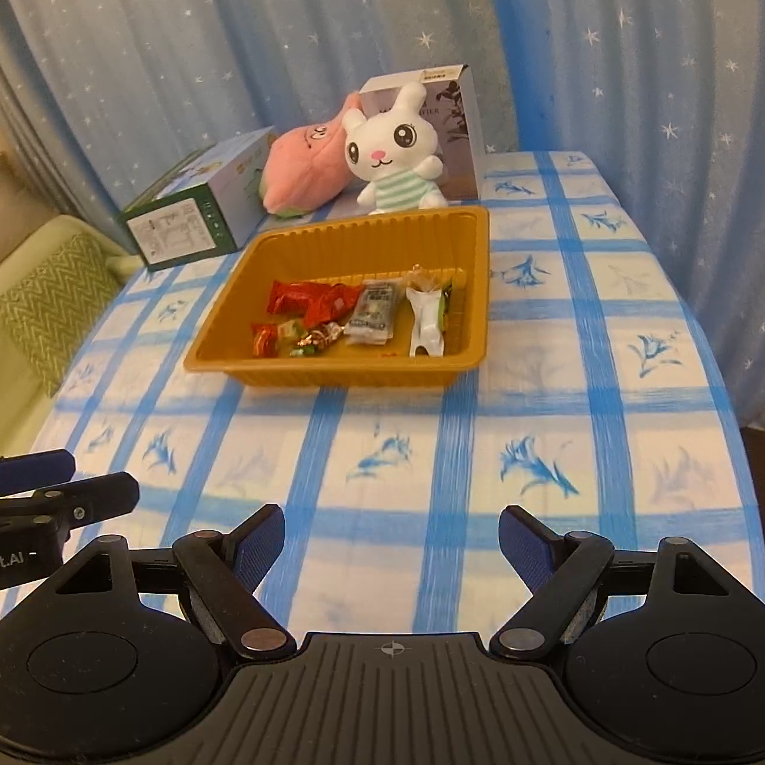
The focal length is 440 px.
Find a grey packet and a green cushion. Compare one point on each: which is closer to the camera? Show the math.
Grey packet: at (372, 311), depth ≈ 41.7 cm
Green cushion: at (49, 300), depth ≈ 99.4 cm
Comparison: 41.7 < 99.4
Closer to the camera: grey packet
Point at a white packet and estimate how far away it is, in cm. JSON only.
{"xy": [426, 324], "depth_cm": 39.1}
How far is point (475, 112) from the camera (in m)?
0.519
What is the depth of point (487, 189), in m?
0.575
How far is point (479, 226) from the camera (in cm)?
39.4
